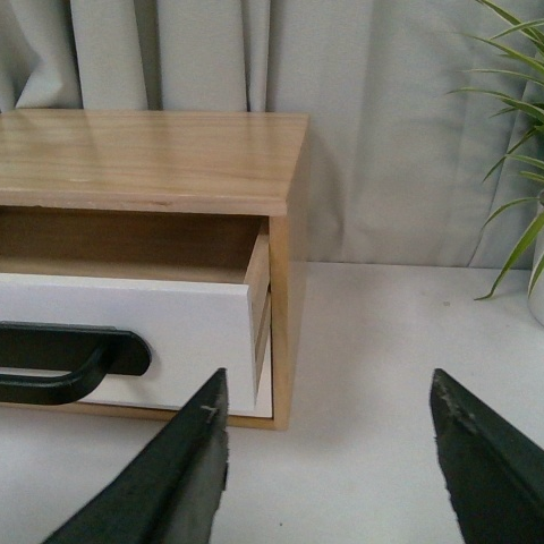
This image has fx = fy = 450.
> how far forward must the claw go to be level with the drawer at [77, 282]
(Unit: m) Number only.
0.109
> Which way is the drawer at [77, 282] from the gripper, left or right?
left
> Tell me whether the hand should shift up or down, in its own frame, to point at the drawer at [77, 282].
down
